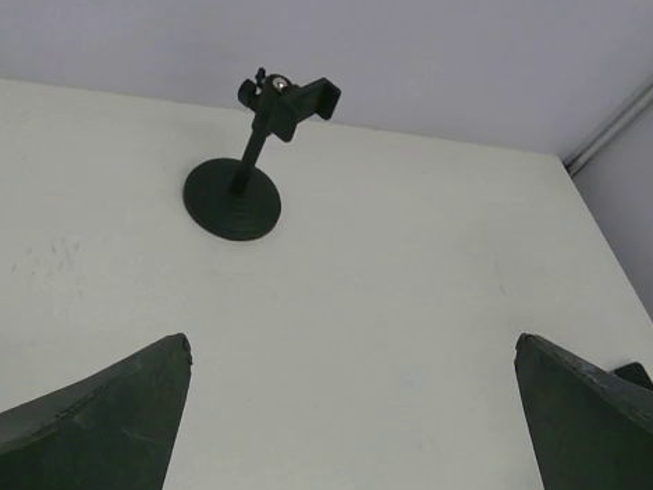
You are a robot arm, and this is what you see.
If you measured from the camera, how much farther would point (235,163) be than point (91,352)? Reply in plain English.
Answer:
The depth of point (235,163) minus the depth of point (91,352) comes out to 0.176 metres.
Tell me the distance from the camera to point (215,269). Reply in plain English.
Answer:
The distance between the lens and point (215,269) is 0.575 metres.
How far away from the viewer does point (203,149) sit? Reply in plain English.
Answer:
Measured from the camera, point (203,149) is 0.665 metres away.
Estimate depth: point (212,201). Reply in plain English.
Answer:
Point (212,201) has a depth from the camera of 0.608 metres.
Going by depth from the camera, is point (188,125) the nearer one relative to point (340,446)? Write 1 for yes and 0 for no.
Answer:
0
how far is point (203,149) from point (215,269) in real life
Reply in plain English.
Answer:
distance from point (215,269) to point (203,149) is roughly 0.167 metres
